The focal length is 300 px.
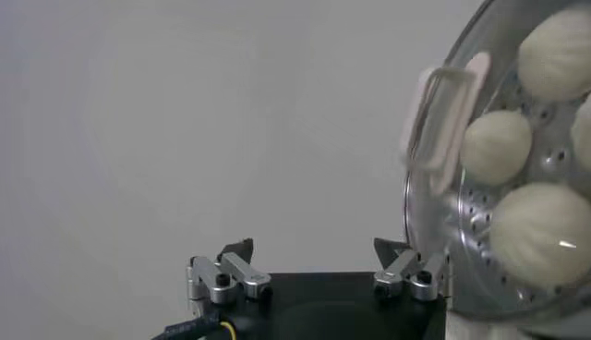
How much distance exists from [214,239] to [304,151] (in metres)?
0.26

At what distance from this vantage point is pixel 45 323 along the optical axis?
0.65 m

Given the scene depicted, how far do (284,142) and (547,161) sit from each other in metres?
0.41

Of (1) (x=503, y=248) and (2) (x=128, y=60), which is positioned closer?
(1) (x=503, y=248)

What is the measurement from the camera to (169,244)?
2.042ft

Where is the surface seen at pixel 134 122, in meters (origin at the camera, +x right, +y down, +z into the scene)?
(-0.327, -0.100, 0.601)

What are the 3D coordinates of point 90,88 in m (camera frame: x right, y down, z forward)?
(-0.412, -0.168, 0.597)

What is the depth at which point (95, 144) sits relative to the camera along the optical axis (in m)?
0.61

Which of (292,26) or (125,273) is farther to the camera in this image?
(125,273)

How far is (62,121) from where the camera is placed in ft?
1.99

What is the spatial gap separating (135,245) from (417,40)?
69.0 cm

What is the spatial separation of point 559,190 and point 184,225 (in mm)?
589

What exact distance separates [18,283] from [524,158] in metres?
0.92

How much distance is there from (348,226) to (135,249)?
44.3cm

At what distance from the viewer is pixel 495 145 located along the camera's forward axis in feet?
0.97

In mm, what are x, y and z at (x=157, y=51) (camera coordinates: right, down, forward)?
(-274, -235, 584)

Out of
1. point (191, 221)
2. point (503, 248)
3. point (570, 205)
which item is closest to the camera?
point (570, 205)

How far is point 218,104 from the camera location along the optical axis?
0.59 m

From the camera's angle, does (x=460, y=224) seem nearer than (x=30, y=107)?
Yes

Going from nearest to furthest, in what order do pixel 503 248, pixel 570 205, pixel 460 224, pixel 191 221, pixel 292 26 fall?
pixel 570 205
pixel 503 248
pixel 460 224
pixel 292 26
pixel 191 221

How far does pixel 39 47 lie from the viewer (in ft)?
1.94

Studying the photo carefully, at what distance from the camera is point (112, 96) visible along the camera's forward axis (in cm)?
59.7

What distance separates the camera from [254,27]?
571mm
